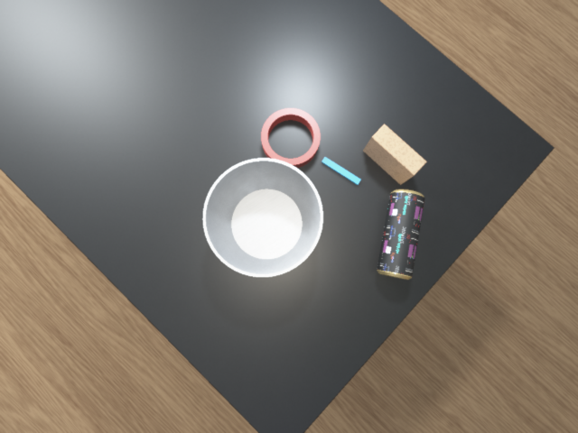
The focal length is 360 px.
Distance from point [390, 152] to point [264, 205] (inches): 8
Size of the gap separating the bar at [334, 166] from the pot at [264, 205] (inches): 3
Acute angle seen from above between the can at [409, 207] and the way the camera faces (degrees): 10
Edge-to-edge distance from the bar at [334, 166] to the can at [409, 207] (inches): 2
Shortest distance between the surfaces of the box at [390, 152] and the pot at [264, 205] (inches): 5
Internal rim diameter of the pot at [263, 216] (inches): 6
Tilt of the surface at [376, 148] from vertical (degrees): 1
